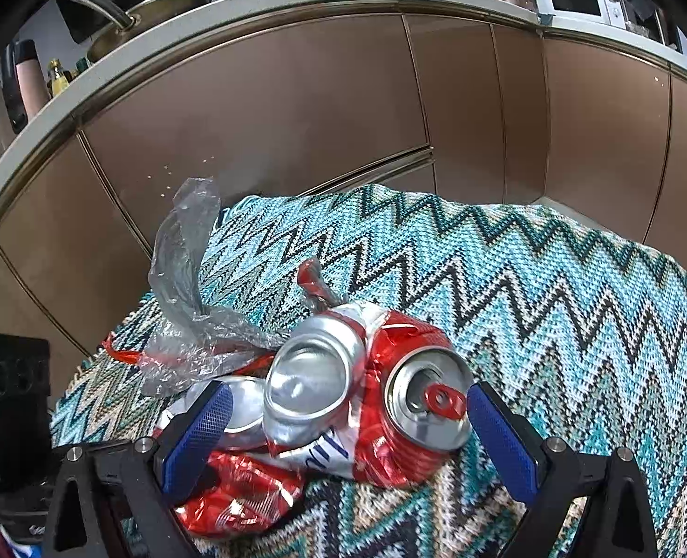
Please tell me the depth of the surface at (200, 418) as seen from the camera. Answer: ~79 millimetres
How far from the camera would you say the zigzag knitted cloth at (517, 305) is? Answer: ~167 millimetres
How far off is the surface at (521, 143) from the zigzag knitted cloth at (517, 305)? Answer: ~801 millimetres
How long would a straight line from the surface at (323, 330) to the surface at (542, 247) be? Answer: ~189 millimetres
